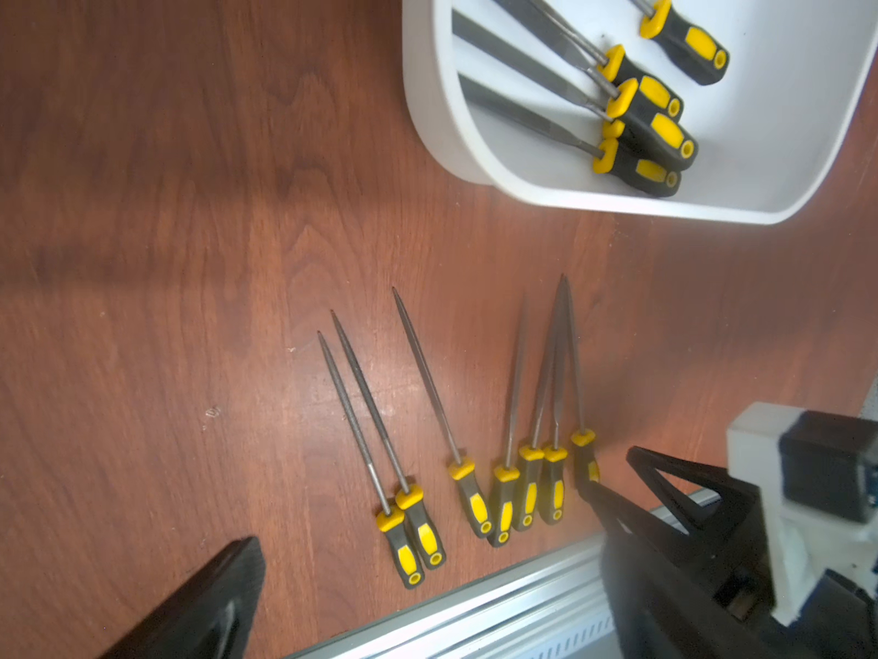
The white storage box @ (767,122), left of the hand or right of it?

right

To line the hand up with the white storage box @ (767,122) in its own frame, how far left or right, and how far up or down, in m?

right 0.202; up 0.097

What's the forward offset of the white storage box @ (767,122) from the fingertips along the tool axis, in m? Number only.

0.193

